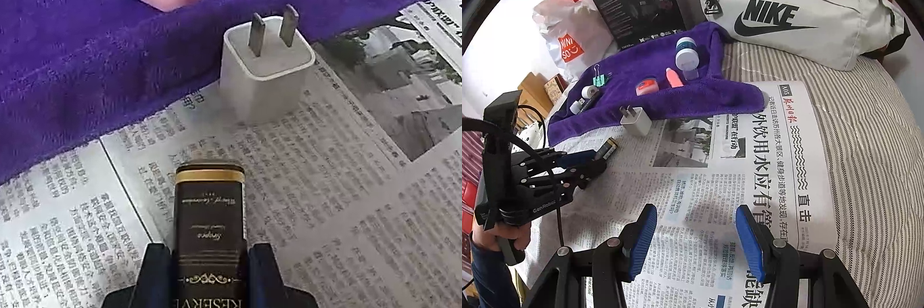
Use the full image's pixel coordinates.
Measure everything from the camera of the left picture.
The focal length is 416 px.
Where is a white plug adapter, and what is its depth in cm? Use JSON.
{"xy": [266, 72], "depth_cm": 13.3}
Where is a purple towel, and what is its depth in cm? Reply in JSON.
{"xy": [11, 33], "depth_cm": 17.2}
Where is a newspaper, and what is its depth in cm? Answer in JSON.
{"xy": [451, 195], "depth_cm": 13.9}
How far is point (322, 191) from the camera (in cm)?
14.1
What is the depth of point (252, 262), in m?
0.112
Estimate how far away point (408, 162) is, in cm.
14.7
